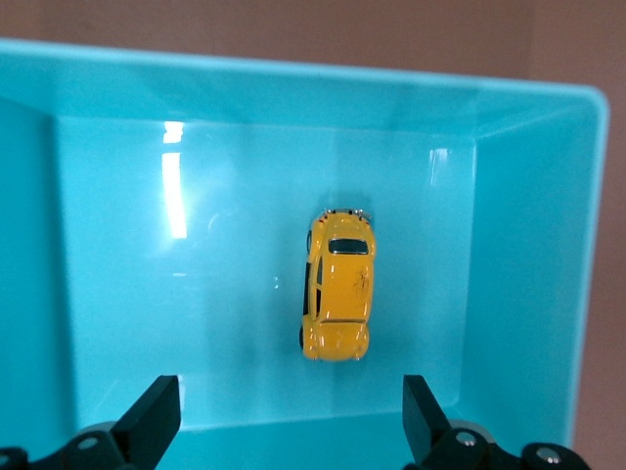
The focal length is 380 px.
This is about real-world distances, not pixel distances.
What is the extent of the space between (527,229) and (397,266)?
90 mm

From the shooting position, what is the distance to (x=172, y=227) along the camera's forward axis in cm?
25.4

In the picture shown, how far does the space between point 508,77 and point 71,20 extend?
0.975 ft

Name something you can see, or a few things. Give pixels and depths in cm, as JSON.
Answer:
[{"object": "car", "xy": [338, 287], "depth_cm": 23.9}, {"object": "bin", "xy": [532, 294], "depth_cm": 23.9}]

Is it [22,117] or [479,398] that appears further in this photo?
[479,398]

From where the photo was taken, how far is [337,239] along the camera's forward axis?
240mm

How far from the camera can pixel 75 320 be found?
9.92 inches

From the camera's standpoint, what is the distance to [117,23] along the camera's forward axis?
233mm

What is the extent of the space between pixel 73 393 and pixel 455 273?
287mm

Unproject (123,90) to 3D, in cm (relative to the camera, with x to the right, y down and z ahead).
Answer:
(-9.5, -7.3, 18.6)

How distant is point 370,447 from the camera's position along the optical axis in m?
0.26

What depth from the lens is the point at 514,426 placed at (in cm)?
25.4

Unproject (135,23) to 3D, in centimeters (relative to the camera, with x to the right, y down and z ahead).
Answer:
(-11.3, -13.5, 23.5)

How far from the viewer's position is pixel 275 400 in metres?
0.28

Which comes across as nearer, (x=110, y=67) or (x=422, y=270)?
(x=110, y=67)

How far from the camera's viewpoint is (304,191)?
0.26 metres

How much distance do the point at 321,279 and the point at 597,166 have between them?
16.3 cm

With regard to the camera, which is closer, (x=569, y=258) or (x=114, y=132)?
(x=569, y=258)
